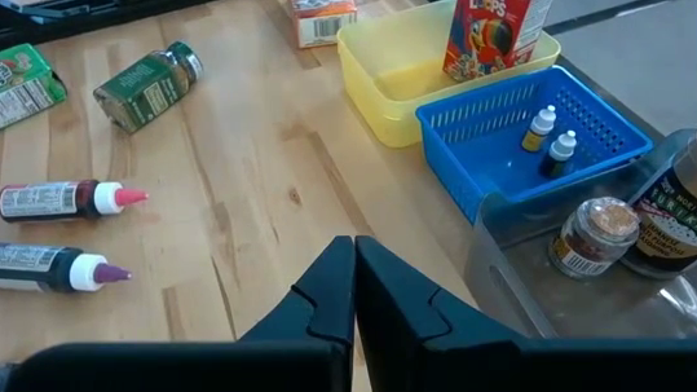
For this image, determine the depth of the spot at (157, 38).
Around 0.526 meters.
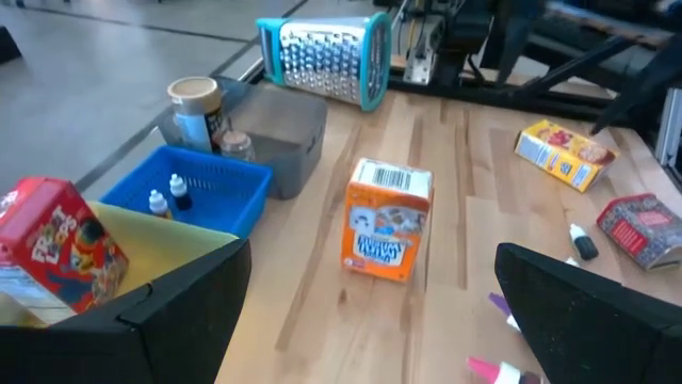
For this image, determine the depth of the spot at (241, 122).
Around 0.548 meters.
